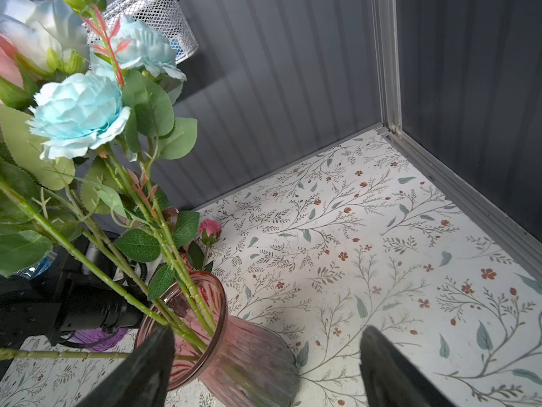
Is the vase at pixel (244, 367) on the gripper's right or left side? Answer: left
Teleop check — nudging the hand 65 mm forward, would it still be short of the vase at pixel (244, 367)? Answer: yes
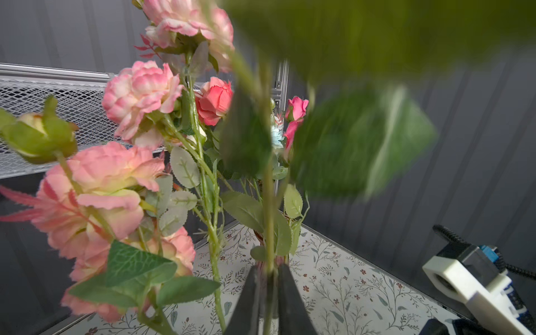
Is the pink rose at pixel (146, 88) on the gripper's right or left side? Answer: left
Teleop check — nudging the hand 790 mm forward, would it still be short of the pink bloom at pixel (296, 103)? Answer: no
